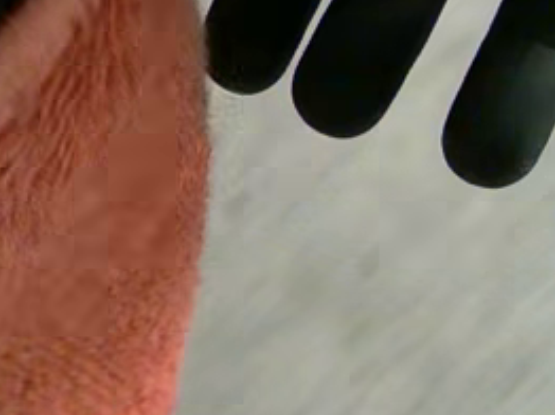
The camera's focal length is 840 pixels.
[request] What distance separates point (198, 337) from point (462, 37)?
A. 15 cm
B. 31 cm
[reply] B
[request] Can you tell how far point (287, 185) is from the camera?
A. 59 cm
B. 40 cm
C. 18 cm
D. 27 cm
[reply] A
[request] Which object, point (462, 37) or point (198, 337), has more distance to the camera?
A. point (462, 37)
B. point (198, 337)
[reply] A
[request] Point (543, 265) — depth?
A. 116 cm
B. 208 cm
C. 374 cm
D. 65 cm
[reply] D
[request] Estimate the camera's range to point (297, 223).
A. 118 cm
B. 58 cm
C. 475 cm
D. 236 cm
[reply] B
